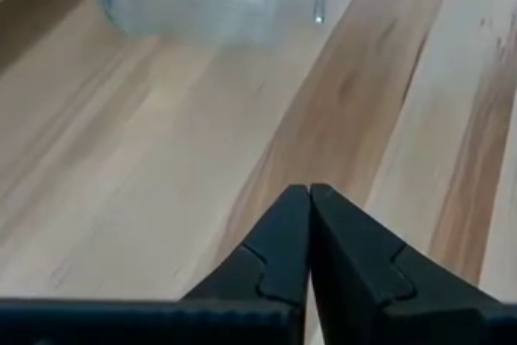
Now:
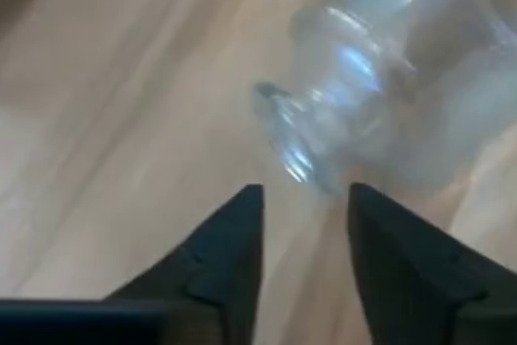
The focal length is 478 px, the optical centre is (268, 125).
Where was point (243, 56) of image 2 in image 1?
[129, 158]
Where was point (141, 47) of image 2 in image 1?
[37, 157]
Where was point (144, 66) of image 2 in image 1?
[37, 173]
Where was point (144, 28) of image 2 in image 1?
[42, 141]
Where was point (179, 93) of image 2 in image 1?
[66, 193]
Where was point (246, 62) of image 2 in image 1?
[131, 163]
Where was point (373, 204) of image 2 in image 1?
on the gripper
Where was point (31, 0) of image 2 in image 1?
out of view
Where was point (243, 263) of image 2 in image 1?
on the gripper
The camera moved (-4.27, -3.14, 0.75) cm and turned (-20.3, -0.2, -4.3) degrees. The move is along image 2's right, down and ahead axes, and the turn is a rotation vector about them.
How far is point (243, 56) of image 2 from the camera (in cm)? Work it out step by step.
Same point in image 1: (129, 158)
Lens distortion: small
With the camera's turn undone = (129, 158) rotated by (20.3, 0.2, 4.3) degrees = (129, -26)
Shift in x = 129 - 243 = -114 px
Pixels from centre = 129 - 268 = -139 px
Depth = (focal length · move right - pixels from centre · move ahead) / shift = (478 · (-4.27) - (-139) · 0.75) / (-114) = (-2041.06 - (-104.25)) / (-114) = -1936.81 / (-114) = 17.0 cm
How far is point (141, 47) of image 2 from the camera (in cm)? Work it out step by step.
Same point in image 1: (37, 157)
Lens distortion: small
With the camera's turn undone = (37, 157) rotated by (20.3, 0.2, 4.3) degrees = (33, -35)
Shift in x = 33 - 141 = -108 px
Pixels from centre = 33 - 268 = -235 px
Depth = (focal length · move right - pixels from centre · move ahead) / shift = (478 · (-4.27) - (-235) · 0.75) / (-108) = (-2041.06 - (-176.25)) / (-108) = -1864.81 / (-108) = 17.3 cm
